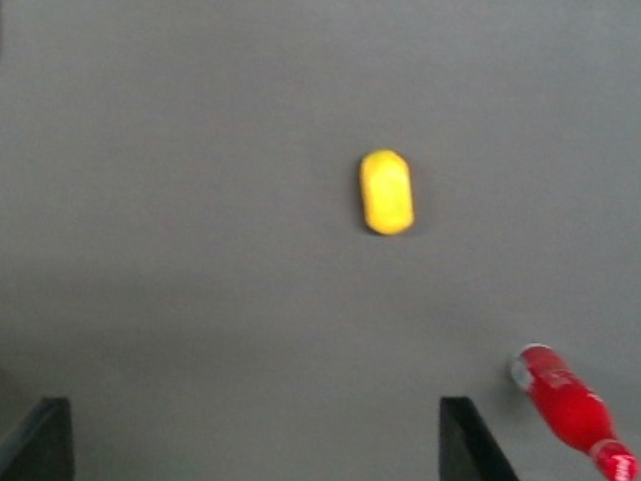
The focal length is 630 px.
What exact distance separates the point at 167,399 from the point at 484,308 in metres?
0.35

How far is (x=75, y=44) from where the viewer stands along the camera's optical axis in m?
0.58

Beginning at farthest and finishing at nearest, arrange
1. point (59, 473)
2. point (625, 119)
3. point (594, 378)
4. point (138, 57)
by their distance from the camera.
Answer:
point (594, 378)
point (625, 119)
point (138, 57)
point (59, 473)

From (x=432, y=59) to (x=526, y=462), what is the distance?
449 mm

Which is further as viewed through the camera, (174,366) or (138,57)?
(174,366)

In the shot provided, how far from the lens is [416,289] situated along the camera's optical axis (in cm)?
66.0

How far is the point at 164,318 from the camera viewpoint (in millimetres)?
652

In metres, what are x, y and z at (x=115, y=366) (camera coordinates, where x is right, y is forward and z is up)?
(-0.218, 0.662, -0.134)

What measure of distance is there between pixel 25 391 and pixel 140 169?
27.4 cm

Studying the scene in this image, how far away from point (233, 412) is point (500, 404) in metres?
0.29

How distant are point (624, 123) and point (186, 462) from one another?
1.900 feet

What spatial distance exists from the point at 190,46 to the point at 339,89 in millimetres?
152

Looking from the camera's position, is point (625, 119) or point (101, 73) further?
point (625, 119)

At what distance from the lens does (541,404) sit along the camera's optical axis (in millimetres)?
603

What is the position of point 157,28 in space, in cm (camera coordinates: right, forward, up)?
(-15.8, 58.5, 20.6)

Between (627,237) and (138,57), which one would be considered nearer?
(138,57)

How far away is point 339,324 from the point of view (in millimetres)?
664

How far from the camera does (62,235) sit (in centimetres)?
62.6

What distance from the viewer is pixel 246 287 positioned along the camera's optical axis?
649 mm

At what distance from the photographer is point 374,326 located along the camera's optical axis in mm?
667

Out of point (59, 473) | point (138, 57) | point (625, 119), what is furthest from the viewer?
point (625, 119)

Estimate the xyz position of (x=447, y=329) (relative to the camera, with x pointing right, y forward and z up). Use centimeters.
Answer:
(13.2, 67.2, -9.3)

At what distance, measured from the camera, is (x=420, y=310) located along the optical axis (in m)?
0.67
